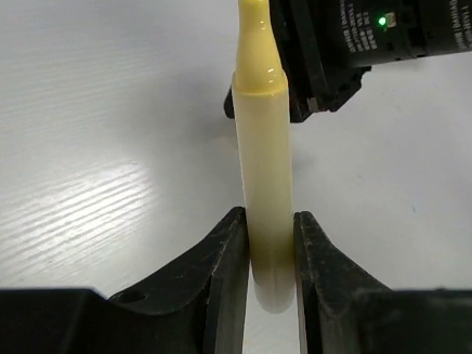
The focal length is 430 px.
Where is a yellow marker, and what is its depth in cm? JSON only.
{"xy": [260, 84], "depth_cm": 10.4}
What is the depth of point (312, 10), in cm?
23.8
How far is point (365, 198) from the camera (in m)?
0.379
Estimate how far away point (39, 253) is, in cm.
23.5
